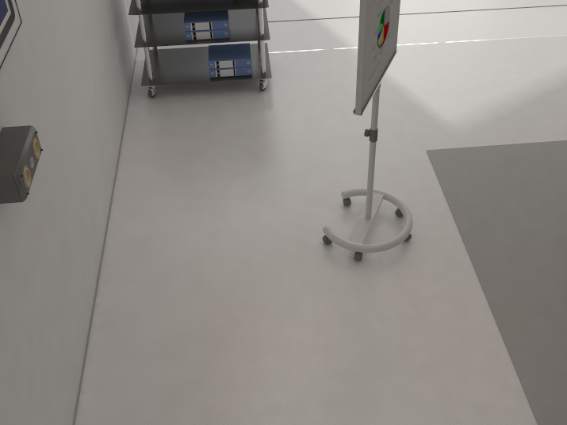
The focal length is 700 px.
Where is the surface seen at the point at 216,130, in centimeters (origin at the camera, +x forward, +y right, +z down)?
(503, -48, -59)

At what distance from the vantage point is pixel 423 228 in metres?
4.20

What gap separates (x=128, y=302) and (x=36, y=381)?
1044 mm

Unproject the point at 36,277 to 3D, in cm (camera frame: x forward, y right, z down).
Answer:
(288, -100, 26)

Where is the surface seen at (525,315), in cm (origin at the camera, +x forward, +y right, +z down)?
(367, 126, 54)

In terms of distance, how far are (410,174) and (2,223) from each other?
9.09ft

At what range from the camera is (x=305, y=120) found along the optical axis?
5.09 metres

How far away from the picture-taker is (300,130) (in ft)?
16.4

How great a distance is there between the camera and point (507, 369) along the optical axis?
11.3ft

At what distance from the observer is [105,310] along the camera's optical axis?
3.79 m

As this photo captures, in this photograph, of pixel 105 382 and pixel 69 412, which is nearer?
pixel 69 412

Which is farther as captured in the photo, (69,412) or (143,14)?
(143,14)

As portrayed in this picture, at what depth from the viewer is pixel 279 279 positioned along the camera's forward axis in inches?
154

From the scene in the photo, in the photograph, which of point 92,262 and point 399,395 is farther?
point 92,262

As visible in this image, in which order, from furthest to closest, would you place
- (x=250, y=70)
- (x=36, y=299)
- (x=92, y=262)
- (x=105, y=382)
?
(x=250, y=70) → (x=92, y=262) → (x=105, y=382) → (x=36, y=299)

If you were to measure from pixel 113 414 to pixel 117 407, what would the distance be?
4 cm

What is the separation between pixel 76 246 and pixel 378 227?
1738 mm

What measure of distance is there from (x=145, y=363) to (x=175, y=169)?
1.57m

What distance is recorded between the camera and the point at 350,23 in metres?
5.75

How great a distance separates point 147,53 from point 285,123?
3.74ft

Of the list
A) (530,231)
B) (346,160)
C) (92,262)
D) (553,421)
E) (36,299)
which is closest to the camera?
(36,299)

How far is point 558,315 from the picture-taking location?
3.66 meters

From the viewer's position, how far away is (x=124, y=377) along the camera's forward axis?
347cm
